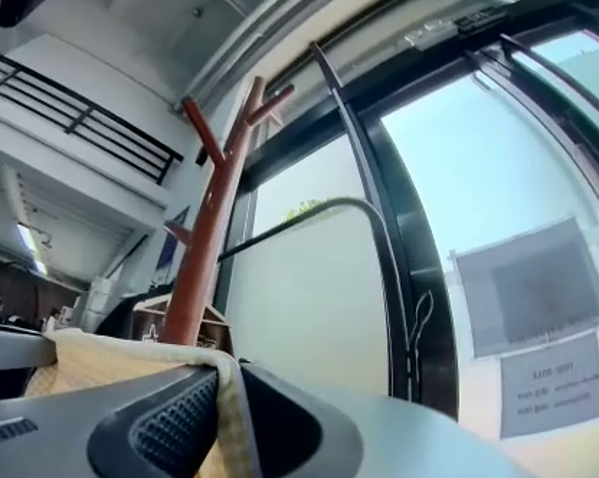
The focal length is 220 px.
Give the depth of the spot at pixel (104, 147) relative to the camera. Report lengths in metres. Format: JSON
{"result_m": 1.81}

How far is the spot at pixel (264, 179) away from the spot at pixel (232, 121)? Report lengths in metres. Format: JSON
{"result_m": 0.80}

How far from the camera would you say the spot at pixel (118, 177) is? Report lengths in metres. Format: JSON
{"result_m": 1.64}

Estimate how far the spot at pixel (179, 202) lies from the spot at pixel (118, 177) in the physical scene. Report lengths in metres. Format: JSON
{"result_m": 0.77}

